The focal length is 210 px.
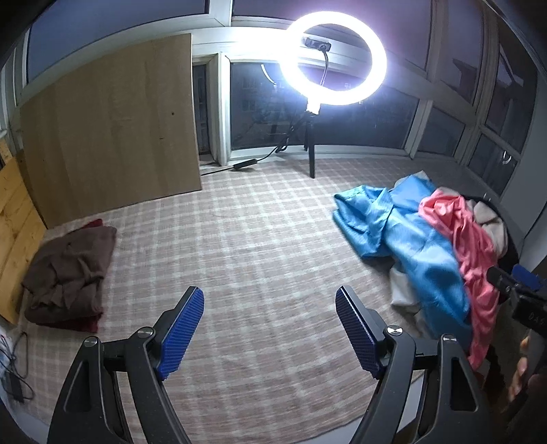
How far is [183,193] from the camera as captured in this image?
19.52 inches

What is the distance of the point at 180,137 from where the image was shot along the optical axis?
1.371 feet

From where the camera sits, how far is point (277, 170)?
594 millimetres

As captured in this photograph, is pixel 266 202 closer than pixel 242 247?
No

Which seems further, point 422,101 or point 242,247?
point 422,101

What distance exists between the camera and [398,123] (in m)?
0.741

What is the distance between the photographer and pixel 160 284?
1.035ft

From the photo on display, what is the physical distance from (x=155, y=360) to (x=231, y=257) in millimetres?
314

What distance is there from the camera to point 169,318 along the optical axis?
0.254 ft

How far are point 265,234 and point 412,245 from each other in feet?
0.921

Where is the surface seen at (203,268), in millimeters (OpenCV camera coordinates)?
(-118, 70, 349)

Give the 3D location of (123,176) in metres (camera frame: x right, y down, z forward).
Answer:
(-0.366, -0.129, 0.411)

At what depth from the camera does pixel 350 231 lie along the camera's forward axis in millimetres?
418

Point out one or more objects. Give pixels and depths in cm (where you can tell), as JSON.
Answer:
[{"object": "wooden board", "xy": [109, 129], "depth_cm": 33.7}, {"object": "tripod", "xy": [311, 153], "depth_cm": 55.5}, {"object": "checked rug", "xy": [246, 239], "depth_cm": 40.4}, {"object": "brown folded garment", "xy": [71, 269]}, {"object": "lit ring light", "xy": [333, 57]}]

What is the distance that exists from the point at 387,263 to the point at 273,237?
0.242m

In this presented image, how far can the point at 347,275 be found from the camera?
0.356m

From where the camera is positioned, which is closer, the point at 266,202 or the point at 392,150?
the point at 266,202

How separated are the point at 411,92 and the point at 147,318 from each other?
3.559 feet
